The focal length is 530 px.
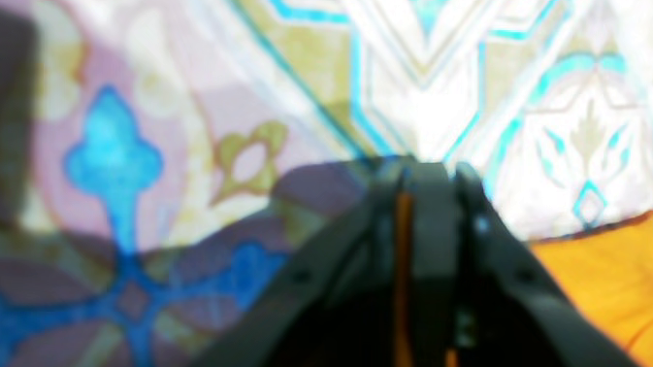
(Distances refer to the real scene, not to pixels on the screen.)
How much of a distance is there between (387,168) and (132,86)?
51 mm

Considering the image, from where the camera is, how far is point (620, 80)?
153 millimetres

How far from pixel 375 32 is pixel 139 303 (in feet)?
0.23

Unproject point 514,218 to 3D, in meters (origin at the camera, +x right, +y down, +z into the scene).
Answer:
(0.052, 0.010, 0.139)

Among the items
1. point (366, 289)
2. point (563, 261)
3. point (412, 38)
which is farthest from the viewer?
point (563, 261)

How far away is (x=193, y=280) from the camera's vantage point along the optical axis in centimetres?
10.2

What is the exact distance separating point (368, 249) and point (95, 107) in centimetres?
4.8

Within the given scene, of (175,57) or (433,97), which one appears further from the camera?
(433,97)

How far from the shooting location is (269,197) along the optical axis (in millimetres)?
106

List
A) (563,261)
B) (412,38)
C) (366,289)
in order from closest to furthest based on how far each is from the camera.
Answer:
1. (366,289)
2. (412,38)
3. (563,261)

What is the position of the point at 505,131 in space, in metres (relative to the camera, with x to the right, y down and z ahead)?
(0.047, -0.014, 0.133)

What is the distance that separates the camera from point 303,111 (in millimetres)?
107

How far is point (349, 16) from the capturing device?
10.8cm

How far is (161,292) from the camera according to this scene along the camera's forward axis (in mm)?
99

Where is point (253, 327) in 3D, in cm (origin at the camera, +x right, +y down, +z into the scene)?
(-1.0, 2.1, 7.7)

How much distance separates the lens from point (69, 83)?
0.09 meters

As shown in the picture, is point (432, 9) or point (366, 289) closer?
point (366, 289)

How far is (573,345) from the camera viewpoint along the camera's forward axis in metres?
0.07

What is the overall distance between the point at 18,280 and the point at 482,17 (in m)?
0.11

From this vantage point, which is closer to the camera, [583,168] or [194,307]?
[194,307]

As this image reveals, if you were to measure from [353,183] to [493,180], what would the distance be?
0.139 feet

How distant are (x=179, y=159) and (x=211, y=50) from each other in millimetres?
19

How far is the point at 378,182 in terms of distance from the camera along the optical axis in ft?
0.37
